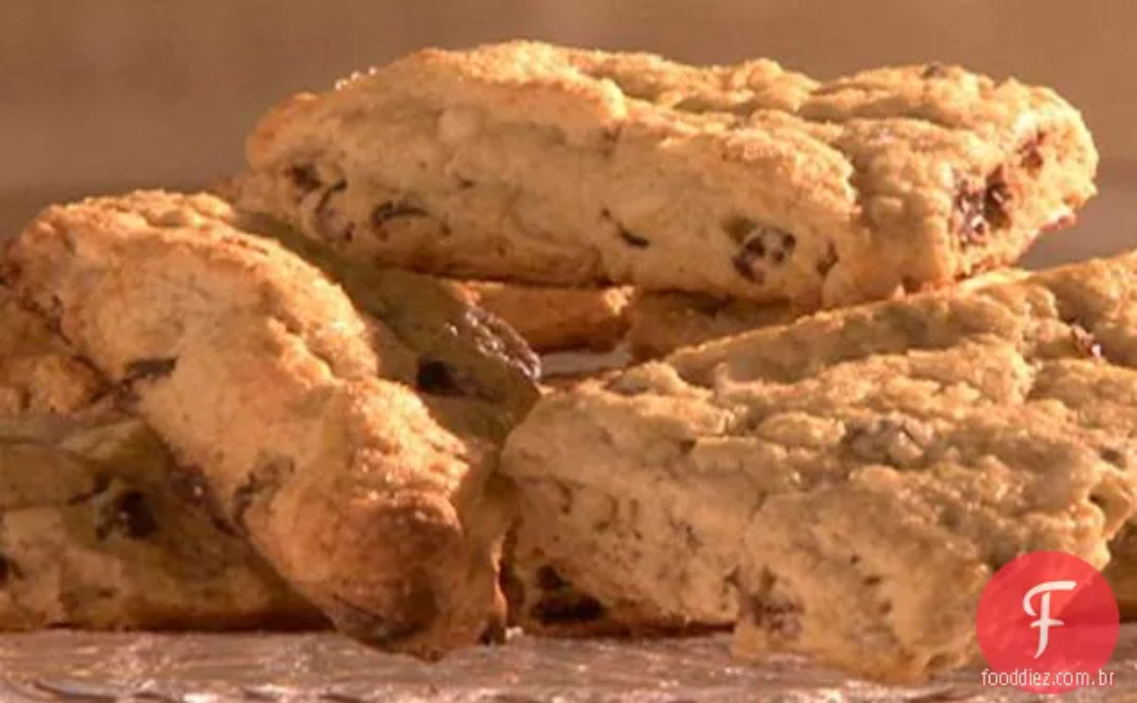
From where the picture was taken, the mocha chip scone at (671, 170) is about 36cm away.
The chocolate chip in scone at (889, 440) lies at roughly 32cm from the camera.
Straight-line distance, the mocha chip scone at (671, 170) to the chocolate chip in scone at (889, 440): 6cm.
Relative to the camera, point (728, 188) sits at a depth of 35cm.
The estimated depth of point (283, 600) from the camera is 34cm.
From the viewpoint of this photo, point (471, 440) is 34cm away.
